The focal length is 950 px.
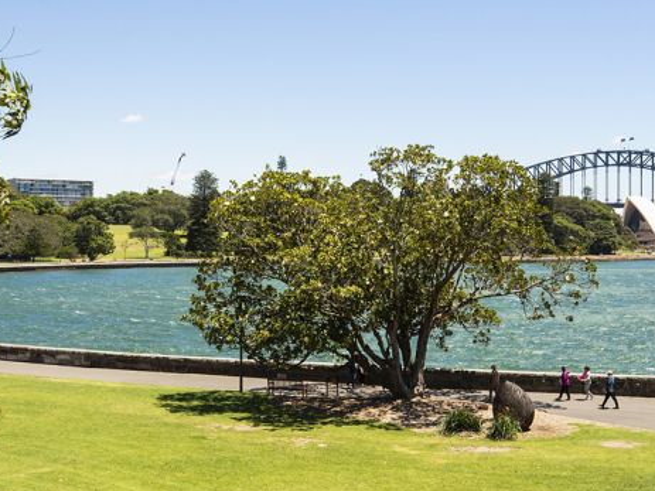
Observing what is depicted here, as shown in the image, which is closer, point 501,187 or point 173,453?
point 173,453

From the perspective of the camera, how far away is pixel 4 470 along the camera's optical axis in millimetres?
19043

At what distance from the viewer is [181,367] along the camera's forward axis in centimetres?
3757

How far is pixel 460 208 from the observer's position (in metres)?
29.6

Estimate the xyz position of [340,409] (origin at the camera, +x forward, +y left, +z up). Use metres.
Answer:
(29.61, -0.41, -5.08)

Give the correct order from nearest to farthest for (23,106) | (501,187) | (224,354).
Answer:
(23,106) < (501,187) < (224,354)

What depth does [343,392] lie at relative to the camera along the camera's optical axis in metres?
32.8

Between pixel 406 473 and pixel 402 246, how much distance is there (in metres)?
10.3

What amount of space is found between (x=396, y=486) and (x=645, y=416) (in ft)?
39.6

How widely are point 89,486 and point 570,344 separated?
157 ft

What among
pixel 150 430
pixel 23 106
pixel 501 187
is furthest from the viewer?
pixel 501 187

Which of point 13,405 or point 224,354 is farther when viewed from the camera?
point 224,354

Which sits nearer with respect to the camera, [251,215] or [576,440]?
[576,440]

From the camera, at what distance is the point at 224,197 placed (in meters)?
31.8

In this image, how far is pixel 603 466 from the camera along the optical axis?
21.4 metres

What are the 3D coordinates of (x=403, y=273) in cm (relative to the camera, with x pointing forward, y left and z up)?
(3041, -245, -90)

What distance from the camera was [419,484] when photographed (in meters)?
19.8

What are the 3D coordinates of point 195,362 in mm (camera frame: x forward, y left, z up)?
(37238, 5089, -4554)

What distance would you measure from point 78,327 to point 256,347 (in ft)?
142

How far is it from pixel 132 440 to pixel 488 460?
853 centimetres

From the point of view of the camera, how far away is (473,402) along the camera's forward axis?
30.1m

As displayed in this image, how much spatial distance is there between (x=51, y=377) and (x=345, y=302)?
484 inches

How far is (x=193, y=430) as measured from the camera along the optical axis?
81.7 ft
